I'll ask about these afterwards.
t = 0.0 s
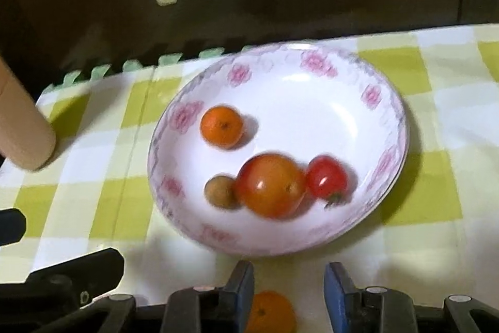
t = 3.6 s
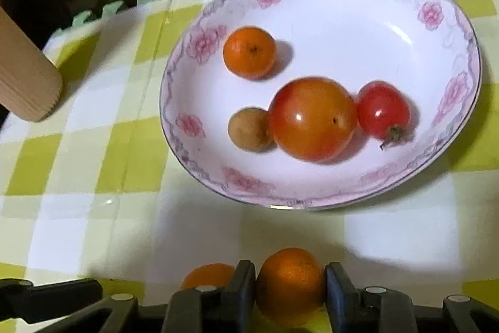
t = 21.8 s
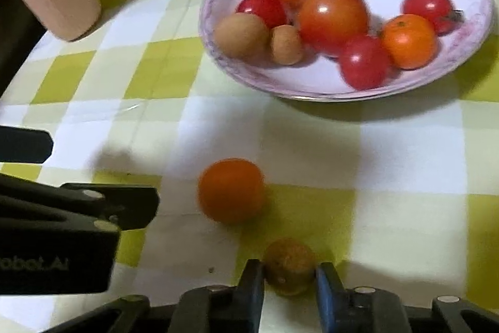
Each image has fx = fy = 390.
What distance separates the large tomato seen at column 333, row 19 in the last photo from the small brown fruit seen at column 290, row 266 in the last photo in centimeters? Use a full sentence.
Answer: The vector from the large tomato seen at column 333, row 19 in the last photo to the small brown fruit seen at column 290, row 266 in the last photo has a length of 13.1 centimetres.
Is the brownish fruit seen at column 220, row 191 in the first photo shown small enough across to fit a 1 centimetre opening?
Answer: No.
